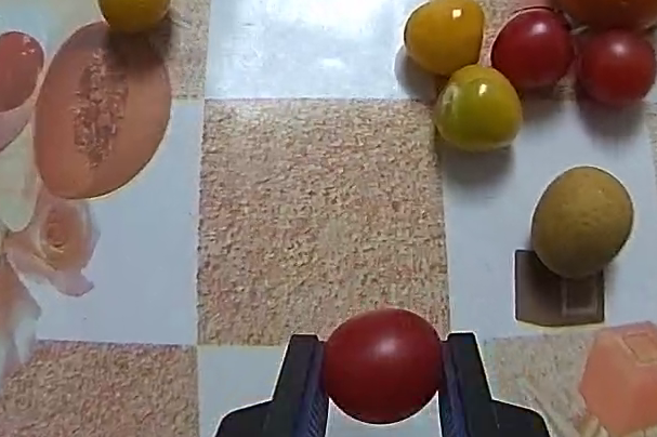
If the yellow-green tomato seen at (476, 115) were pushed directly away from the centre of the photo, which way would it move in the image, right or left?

Right

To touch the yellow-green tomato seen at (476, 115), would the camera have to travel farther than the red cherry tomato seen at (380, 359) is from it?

Yes

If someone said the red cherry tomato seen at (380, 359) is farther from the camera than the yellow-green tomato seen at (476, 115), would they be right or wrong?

Wrong

